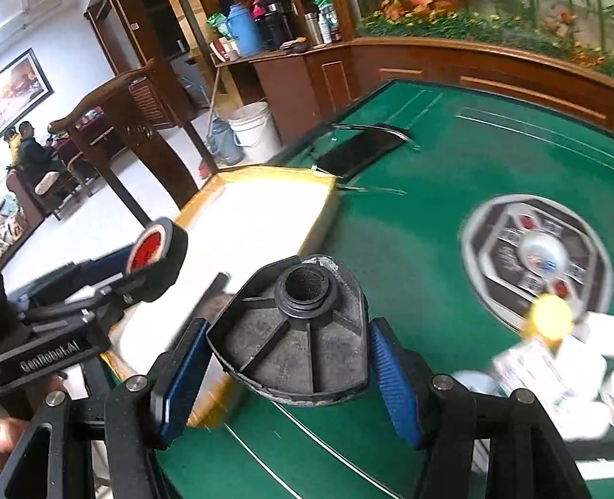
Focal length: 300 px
The green felt table at (436, 190) and the point at (302, 356): which one is nearer to the camera? point at (302, 356)
What's the depth of the point at (62, 296) in this frame (centimeters)? A rough figure will do. Number only. 16
Distance from camera to the point at (459, 428): does it exceed 2.5 cm? (Y/N) Y
Kindly provide the distance between the point at (330, 286) and the green felt table at (436, 190). Answer in centimeters. A rough figure will do. Number only. 28
I'd like to know the distance between the point at (302, 356) and the point at (459, 428). Answer in centimeters. A rough figure will do. Number only. 7
Checking: how far is the point at (330, 286) from my camera right now (centimeters)? A rough figure will do. Number only. 12
